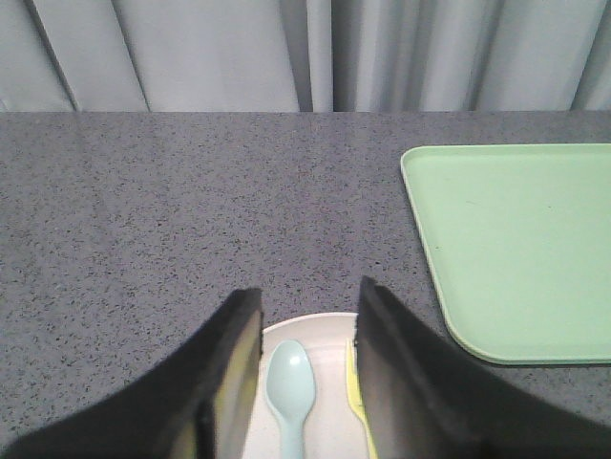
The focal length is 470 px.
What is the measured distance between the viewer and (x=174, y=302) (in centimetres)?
36.7

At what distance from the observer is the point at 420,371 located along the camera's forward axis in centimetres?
7.7

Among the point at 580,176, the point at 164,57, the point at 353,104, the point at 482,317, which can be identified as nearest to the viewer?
the point at 482,317

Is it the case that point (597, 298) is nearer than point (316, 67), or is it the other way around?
point (597, 298)

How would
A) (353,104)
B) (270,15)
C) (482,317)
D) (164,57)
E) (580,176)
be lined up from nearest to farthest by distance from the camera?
(482,317) < (580,176) < (270,15) < (164,57) < (353,104)

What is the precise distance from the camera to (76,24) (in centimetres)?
53.0

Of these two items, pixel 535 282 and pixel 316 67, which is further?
pixel 316 67

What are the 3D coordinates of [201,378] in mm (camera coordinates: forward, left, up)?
(75, 17, -27)

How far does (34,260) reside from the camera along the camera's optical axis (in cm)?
40.4

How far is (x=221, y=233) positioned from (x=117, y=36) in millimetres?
286

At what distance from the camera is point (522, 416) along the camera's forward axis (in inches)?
2.55

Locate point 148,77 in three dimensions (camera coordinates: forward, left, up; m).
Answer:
(0.582, 0.195, 0.161)

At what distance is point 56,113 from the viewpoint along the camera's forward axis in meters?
0.60

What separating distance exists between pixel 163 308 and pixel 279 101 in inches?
12.88

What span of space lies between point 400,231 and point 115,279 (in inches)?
9.80

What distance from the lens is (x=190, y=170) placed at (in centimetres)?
50.5

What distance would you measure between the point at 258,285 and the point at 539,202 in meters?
0.28

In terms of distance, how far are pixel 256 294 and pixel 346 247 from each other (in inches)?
11.95

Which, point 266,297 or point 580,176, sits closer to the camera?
point 266,297

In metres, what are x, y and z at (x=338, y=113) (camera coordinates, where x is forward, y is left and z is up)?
(0.604, -0.041, 0.122)

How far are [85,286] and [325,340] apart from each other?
7.90 inches

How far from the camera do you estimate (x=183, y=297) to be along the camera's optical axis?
370 mm

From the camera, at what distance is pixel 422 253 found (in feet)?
1.33
